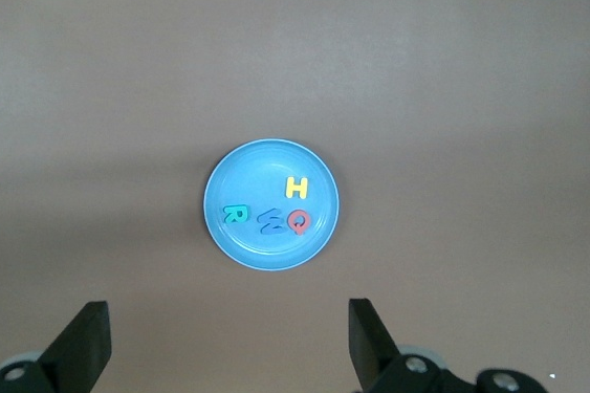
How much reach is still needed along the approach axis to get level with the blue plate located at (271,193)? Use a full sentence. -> Counting only the direction the gripper points, the blue plate located at (271,193) is ahead of the jaw tips by 44.4 cm.
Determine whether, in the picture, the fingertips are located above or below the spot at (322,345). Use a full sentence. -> In the picture, the fingertips are above the spot at (322,345).
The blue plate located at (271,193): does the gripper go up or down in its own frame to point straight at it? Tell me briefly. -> Move the gripper down.
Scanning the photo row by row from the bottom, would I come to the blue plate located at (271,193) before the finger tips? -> No.
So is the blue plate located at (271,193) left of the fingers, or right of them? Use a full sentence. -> To line up with the blue plate located at (271,193), the gripper must shift right.
